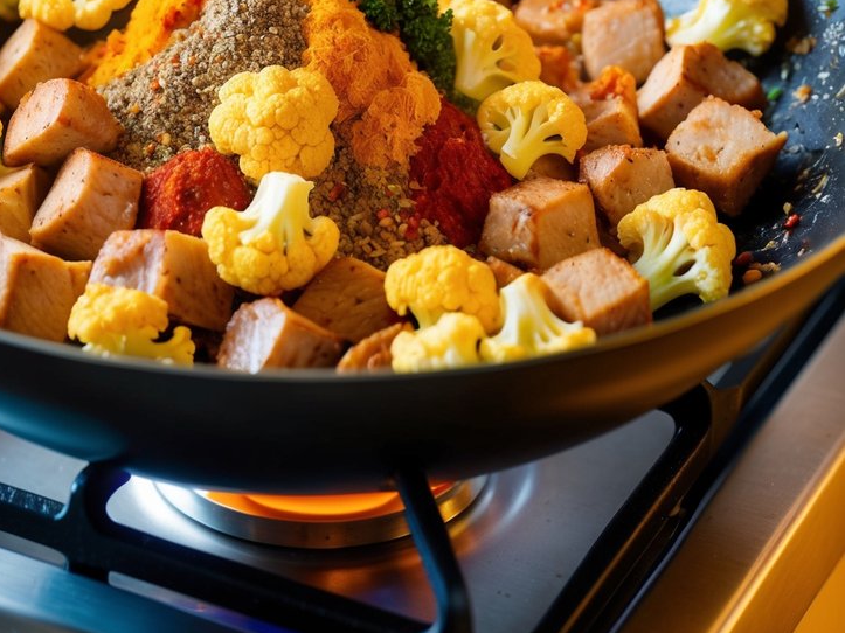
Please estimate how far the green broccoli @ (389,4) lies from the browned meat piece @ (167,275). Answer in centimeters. They're about 13.9 centimeters apart.
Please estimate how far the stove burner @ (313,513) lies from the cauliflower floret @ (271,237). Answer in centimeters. They're about 7.9 centimeters apart.
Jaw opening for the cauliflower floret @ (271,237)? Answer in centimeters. Best guess: 3.5 centimeters.
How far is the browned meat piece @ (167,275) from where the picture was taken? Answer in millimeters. The camera is 640 millimeters from the browned meat piece @ (167,275).
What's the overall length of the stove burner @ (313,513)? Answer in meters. Around 0.084 meters long.
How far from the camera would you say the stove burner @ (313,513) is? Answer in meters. 0.654 meters from the camera.
